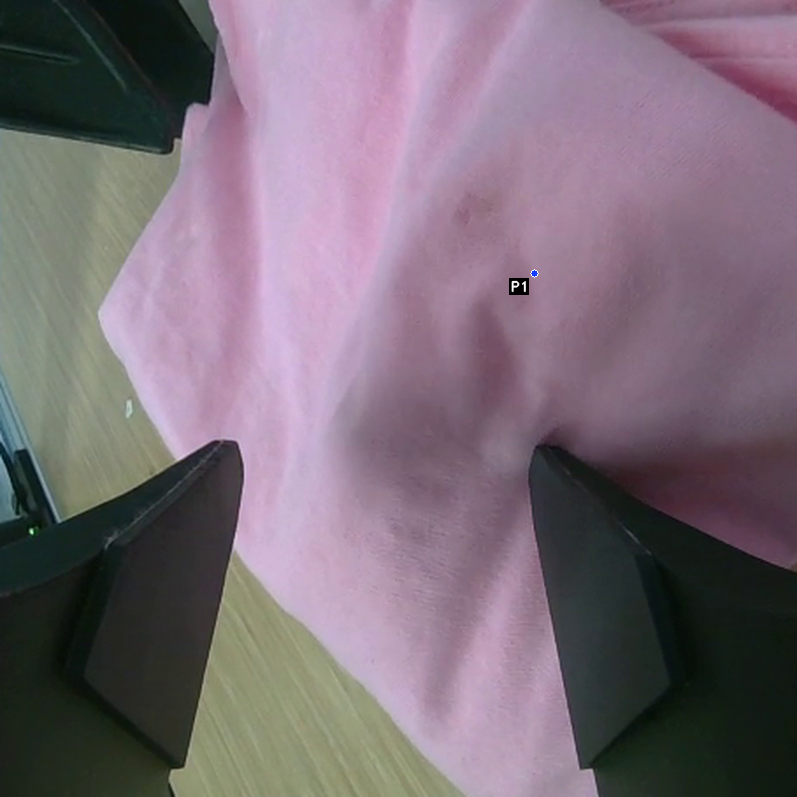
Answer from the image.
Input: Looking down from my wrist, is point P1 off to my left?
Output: Nope
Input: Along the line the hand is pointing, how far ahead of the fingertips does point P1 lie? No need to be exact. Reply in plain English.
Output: It's 0.02 metres.
